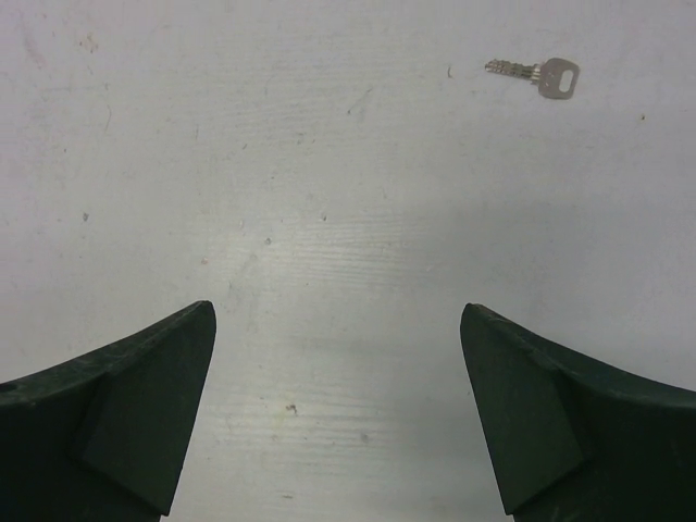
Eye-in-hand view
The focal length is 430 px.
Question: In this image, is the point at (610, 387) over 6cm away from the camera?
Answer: yes

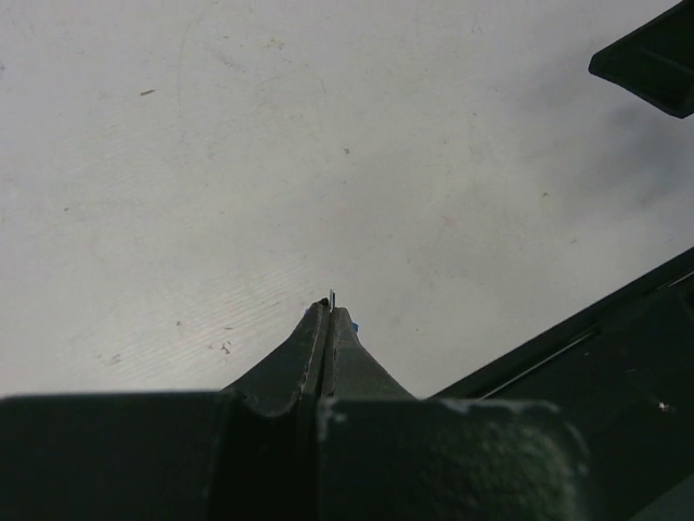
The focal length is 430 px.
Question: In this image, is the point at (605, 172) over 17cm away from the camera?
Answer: yes

